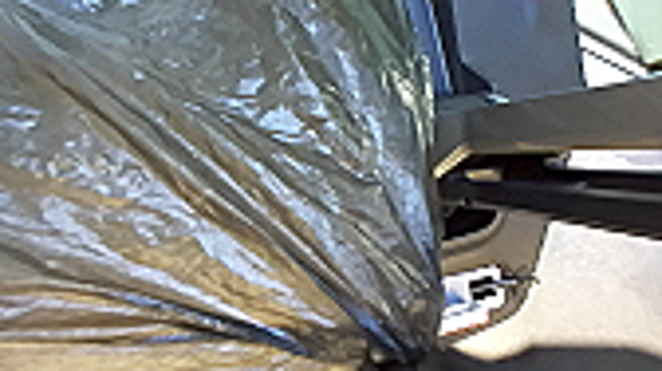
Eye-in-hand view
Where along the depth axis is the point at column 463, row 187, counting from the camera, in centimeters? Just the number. 29.4
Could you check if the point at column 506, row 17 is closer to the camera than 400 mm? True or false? False.
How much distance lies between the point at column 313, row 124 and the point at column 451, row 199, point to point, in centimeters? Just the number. 20.4
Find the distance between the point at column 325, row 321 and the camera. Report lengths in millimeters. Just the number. 121
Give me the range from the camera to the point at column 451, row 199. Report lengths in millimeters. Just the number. 304
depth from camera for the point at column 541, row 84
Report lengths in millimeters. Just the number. 535
